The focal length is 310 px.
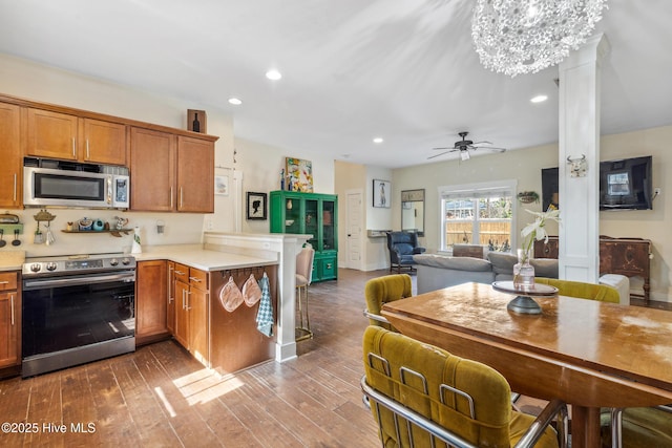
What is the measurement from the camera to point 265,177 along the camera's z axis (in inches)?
231

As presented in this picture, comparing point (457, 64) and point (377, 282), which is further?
point (457, 64)

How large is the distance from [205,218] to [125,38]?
2.04m

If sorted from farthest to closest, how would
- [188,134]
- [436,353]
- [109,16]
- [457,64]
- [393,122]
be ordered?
[393,122] > [188,134] > [457,64] > [109,16] > [436,353]

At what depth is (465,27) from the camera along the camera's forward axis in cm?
235

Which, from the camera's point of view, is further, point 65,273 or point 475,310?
point 65,273

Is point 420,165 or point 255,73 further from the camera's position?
point 420,165

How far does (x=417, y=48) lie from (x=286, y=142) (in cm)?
350

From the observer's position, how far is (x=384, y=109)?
13.5 feet

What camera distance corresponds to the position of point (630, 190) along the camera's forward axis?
16.0 feet

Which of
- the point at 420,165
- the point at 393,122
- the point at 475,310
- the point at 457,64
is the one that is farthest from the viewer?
the point at 420,165

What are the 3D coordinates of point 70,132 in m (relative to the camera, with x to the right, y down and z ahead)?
(-2.43, -0.84, 2.84)

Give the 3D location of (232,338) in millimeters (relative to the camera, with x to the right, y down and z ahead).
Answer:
(-853, 944, 2553)

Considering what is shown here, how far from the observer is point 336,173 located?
8.68 meters

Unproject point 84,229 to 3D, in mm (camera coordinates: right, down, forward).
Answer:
(-2478, 52, 3049)

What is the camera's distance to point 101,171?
298 cm

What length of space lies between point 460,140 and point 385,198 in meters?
3.10

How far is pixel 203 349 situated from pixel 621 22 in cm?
408

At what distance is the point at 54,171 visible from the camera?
8.95 ft

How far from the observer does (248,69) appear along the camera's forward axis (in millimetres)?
3014

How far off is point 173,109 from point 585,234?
4.33 metres

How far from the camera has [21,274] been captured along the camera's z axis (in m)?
2.38

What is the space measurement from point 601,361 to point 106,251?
3.99 metres
